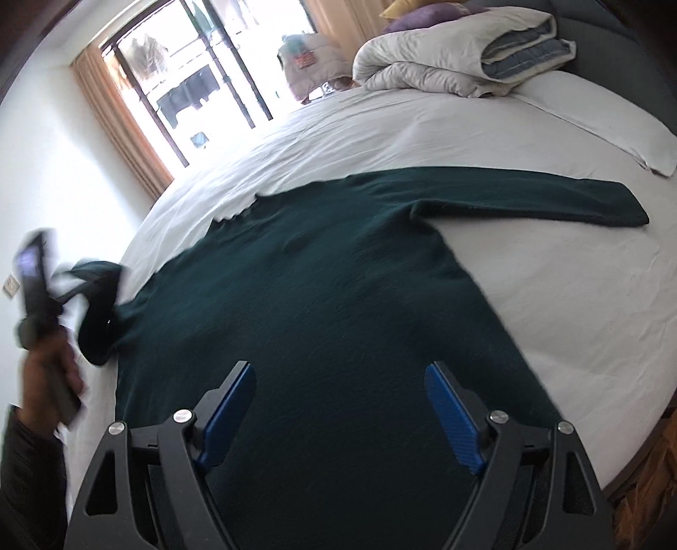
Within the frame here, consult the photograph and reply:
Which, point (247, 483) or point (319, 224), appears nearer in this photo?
point (247, 483)

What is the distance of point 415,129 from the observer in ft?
1.675

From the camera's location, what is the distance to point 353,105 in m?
0.859

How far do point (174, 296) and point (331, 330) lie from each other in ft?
0.847

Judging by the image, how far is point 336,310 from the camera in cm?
21.9

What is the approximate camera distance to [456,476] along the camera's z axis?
0.113m

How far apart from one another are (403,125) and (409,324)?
0.590m

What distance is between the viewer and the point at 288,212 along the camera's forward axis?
364 mm

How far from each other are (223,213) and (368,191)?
0.354 meters

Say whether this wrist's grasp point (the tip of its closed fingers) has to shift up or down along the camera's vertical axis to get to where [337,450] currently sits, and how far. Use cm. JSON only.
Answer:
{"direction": "down", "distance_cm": 6.4}

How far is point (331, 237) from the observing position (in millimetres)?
290

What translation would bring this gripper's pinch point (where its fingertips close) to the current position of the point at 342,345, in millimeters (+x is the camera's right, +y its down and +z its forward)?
(1, 2, 67)

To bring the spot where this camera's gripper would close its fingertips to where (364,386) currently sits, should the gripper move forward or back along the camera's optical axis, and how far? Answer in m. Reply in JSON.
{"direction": "forward", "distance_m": 0.041}

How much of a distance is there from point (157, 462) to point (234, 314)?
213 millimetres

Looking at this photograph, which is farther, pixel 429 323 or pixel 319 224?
pixel 319 224

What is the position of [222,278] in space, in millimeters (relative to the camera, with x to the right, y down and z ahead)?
(-150, -20, 309)

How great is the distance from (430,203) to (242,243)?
0.256 metres

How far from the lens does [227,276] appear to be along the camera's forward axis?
12.14 inches

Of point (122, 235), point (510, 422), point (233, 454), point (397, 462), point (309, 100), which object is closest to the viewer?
point (510, 422)

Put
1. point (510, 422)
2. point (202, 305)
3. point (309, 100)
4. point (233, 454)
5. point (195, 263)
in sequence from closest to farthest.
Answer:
point (510, 422) → point (233, 454) → point (202, 305) → point (195, 263) → point (309, 100)

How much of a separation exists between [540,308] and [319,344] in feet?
0.656

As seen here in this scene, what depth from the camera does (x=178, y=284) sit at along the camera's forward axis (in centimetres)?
33.9

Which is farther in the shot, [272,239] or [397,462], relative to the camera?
[272,239]

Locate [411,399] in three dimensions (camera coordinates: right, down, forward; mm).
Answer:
(46, 68, 154)

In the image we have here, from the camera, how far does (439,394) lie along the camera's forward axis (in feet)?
0.315

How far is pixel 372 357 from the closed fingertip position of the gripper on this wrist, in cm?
5.8

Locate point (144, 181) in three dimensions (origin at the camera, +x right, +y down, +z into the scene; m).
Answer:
(-1.774, -1.024, 1.708)
